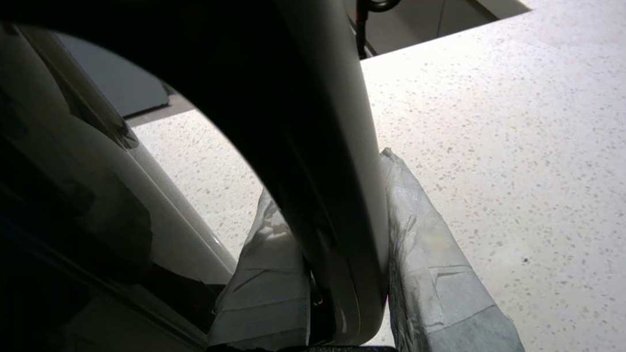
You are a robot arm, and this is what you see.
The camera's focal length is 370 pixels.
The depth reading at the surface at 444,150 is 356 mm.
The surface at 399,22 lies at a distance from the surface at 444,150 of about 567 mm.
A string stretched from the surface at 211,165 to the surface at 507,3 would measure 455 mm.
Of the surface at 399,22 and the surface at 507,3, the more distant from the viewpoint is the surface at 399,22.
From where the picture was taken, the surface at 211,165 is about 379 mm away.
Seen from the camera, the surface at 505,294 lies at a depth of 267 mm.
